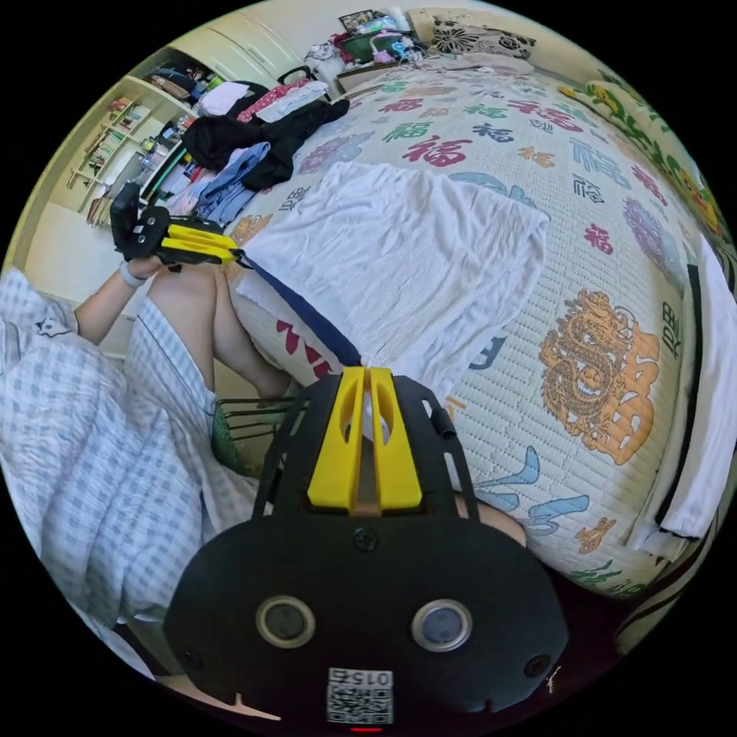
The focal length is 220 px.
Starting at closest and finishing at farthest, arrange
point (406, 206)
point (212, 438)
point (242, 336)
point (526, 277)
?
point (526, 277) → point (406, 206) → point (212, 438) → point (242, 336)

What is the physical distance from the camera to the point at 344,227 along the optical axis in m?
0.265

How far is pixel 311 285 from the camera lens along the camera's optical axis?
266mm

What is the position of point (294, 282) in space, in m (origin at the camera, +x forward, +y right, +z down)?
(0.277, -0.105, -0.127)

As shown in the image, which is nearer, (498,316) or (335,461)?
(335,461)

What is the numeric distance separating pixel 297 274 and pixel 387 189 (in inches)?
7.28

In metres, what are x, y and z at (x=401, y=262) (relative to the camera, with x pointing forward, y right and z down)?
(0.229, 0.036, -0.126)

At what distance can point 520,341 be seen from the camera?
0.578ft

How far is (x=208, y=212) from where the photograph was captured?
0.383 meters

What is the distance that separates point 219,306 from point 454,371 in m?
0.463

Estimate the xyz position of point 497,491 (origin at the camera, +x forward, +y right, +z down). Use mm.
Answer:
(164, 120, 111)

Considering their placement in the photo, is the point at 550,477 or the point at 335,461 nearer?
the point at 335,461

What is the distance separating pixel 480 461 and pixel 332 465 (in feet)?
0.540

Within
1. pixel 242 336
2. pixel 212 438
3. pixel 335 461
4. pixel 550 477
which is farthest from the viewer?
pixel 242 336

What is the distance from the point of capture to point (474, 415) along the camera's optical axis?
0.182 m

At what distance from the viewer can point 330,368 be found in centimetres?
25.4

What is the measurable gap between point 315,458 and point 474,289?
0.212 m

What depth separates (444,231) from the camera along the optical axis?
213 mm

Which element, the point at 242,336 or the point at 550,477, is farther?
the point at 242,336

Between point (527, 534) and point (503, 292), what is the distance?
0.259m

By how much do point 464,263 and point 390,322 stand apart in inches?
4.12

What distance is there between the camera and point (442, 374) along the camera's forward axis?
199 millimetres

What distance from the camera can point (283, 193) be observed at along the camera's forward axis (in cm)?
35.3
